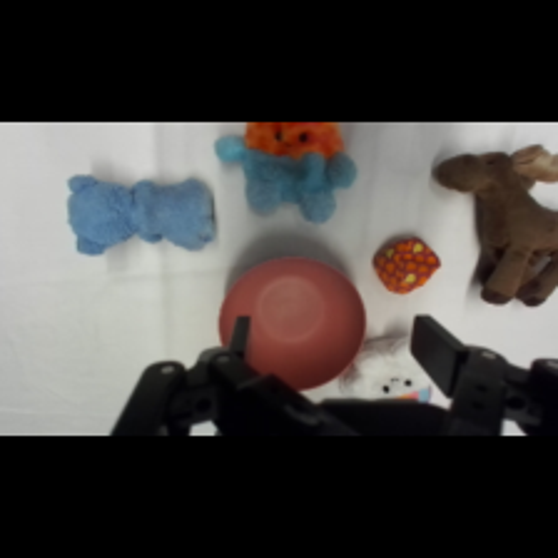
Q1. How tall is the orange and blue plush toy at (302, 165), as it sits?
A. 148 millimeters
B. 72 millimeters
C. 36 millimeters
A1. B.

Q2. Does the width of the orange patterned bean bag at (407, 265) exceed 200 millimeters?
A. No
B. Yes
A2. A.

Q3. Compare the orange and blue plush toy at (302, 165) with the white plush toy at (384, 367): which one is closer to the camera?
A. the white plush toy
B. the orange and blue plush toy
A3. B.

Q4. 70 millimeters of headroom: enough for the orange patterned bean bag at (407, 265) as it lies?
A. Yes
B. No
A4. A.

